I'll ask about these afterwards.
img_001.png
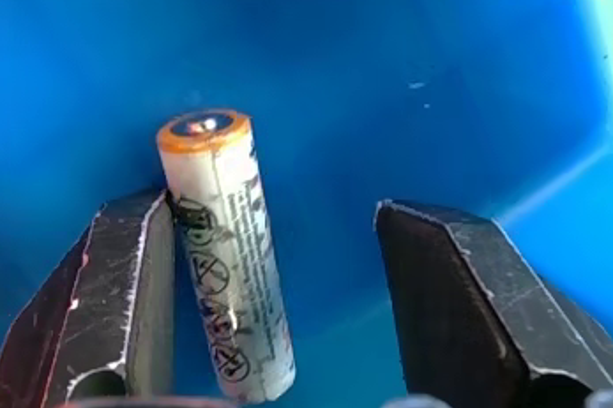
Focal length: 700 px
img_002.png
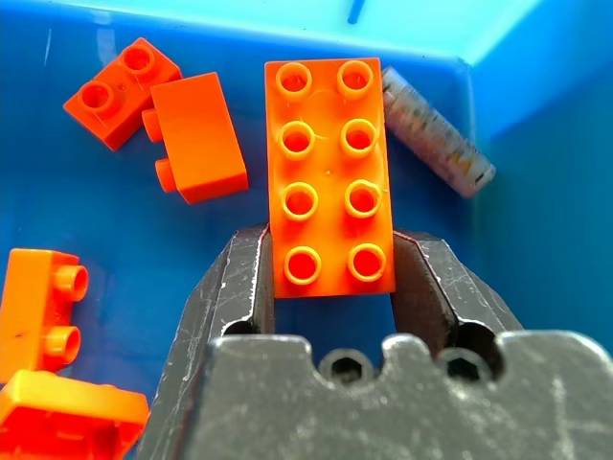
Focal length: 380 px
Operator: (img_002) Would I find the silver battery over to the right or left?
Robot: Right
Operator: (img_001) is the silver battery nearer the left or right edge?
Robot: Left
